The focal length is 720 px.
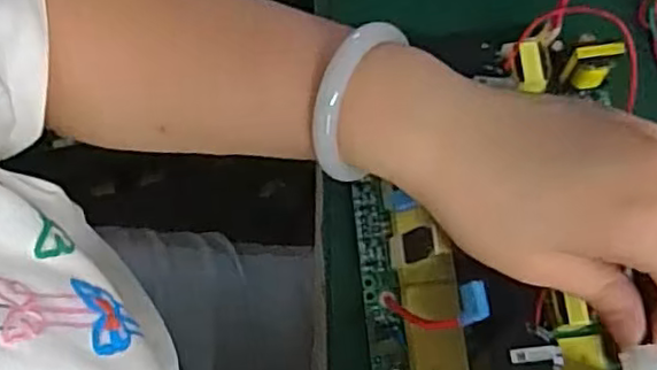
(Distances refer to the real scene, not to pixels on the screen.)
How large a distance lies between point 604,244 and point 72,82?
221 millimetres

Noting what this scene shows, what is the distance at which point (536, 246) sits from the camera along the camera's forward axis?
261 millimetres

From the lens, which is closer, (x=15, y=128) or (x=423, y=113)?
(x=423, y=113)

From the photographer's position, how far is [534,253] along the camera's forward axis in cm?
26.3

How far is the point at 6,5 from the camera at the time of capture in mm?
280

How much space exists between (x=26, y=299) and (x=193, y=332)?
264 millimetres

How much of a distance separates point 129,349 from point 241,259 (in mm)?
279

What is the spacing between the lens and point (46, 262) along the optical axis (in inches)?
9.86

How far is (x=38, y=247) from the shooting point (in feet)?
0.817

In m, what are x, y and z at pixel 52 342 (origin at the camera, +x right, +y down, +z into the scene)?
(-0.090, 0.052, 0.230)

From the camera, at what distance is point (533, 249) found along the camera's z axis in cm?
26.3

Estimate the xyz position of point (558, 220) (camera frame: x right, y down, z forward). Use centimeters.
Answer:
(7.9, 1.3, 25.1)

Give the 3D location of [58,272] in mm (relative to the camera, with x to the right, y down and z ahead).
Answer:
(-96, 31, 253)

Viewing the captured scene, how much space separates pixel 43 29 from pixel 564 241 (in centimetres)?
21.8

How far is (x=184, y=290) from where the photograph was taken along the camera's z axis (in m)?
0.508

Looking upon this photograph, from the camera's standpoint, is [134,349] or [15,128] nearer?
[134,349]

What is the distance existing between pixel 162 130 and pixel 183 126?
0.012 metres

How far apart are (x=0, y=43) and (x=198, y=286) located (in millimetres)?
266

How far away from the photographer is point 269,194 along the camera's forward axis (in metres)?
1.066

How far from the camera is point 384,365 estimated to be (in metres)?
0.350
